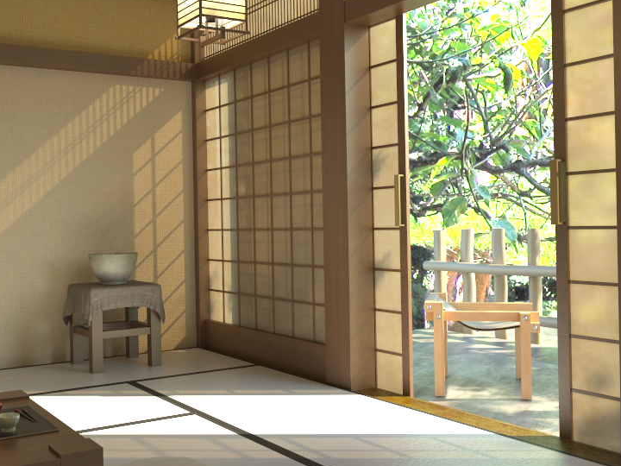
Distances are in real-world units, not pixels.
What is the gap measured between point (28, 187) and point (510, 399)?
12.1ft

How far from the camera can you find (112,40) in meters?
5.98

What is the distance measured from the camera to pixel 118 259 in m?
5.42

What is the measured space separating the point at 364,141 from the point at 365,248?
2.14ft

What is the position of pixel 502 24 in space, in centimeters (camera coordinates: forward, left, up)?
(1020, -252, 275)

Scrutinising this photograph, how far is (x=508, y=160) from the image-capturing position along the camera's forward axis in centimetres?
1021

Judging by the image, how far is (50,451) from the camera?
2.29m

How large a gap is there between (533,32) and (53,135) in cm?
673

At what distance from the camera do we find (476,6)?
10.3 m

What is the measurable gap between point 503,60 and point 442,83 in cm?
84

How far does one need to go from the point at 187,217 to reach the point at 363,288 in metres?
2.18

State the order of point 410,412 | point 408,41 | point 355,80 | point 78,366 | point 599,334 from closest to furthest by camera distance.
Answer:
1. point 599,334
2. point 410,412
3. point 355,80
4. point 78,366
5. point 408,41

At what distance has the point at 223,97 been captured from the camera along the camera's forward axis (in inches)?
240

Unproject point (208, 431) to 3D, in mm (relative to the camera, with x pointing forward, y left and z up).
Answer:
(3747, 502, -976)

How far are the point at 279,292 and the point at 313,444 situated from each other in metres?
2.06

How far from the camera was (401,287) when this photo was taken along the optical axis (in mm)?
4559

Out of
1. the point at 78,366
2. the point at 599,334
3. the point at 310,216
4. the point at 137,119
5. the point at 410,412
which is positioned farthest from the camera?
the point at 137,119

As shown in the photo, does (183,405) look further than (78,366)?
No

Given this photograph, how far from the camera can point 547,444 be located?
3542 millimetres

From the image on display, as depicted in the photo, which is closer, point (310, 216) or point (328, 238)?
point (328, 238)

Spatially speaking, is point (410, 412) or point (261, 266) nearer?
point (410, 412)

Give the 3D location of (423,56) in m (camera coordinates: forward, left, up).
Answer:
(10.60, -1.56, 2.43)

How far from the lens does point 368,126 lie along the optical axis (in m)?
4.74
